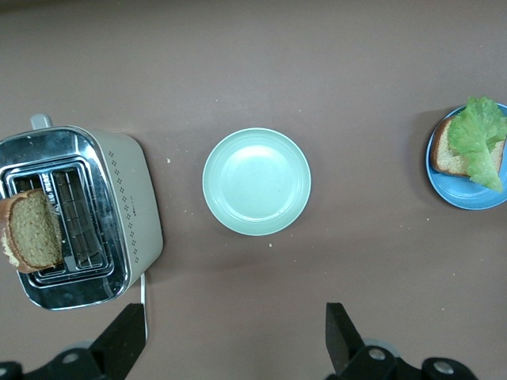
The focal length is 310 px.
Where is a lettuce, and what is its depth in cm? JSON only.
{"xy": [476, 130], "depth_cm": 52.3}
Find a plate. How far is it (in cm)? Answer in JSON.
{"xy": [256, 174], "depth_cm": 58.0}
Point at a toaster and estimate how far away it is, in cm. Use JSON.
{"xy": [92, 174], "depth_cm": 40.2}
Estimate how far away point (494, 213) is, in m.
0.598
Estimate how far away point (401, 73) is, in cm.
56.5
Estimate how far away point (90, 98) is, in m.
0.568
